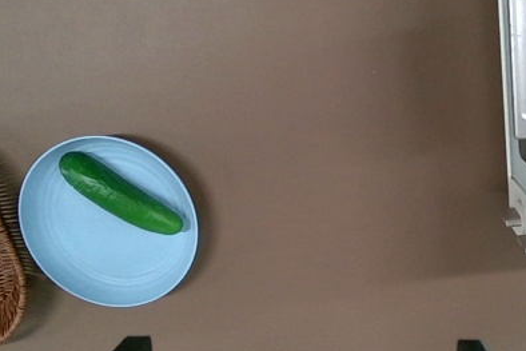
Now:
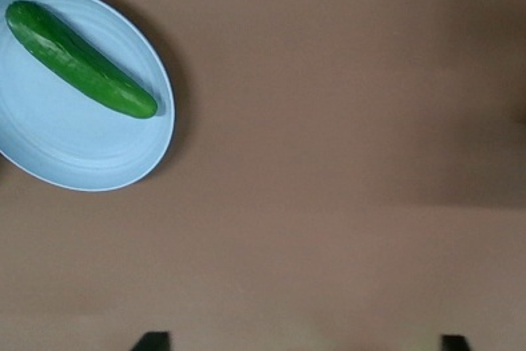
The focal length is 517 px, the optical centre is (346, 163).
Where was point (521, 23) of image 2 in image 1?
[473, 108]
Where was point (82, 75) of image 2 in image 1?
[120, 204]
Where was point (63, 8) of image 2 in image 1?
[103, 153]
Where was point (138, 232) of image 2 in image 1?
[174, 343]
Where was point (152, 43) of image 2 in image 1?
[175, 171]
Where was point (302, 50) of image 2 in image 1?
[298, 158]
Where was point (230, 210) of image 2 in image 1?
[254, 309]
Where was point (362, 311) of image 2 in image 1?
out of view
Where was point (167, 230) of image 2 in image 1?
[200, 336]
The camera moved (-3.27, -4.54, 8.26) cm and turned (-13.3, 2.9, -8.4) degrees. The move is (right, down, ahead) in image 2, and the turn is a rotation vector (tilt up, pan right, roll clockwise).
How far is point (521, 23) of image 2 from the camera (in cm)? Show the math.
In image 1: (473, 108)
Lens distortion: small
With the camera's turn undone = (473, 108) rotated by (13.3, -2.9, 8.4) degrees = (467, 2)
Shift in x = 467 - 521 = -54 px
Pixels from centre = 467 - 346 = 121 px
Depth = (focal length × move right - pixels from centre × move ahead) / shift = (517 × (-3.27) - 121 × 8.26) / (-54) = (-1690.59 - 999.46) / (-54) = -2690.05 / (-54) = 49.8 cm
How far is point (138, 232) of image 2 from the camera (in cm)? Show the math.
In image 1: (174, 343)
Lens distortion: small
With the camera's turn undone = (174, 343) rotated by (13.3, -2.9, 8.4) degrees = (138, 191)
Shift in y = 191 - 232 = -41 px
Pixels from centre = 191 - 163 = 28 px
Depth = (focal length × move down - pixels from centre × move ahead) / shift = (517 × (-4.54) - 28 × 8.26) / (-41) = (-2347.18 - 231.28) / (-41) = -2578.46 / (-41) = 62.9 cm
